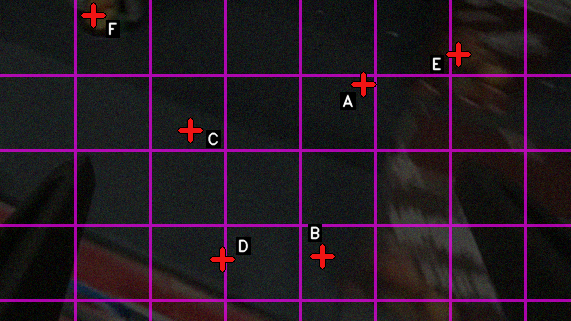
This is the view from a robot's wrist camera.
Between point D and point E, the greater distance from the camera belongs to point E.
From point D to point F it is 10 inches.
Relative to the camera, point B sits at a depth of 14 inches.
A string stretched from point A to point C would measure 6 inches.
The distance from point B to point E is 9 inches.
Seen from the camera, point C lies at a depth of 15 inches.
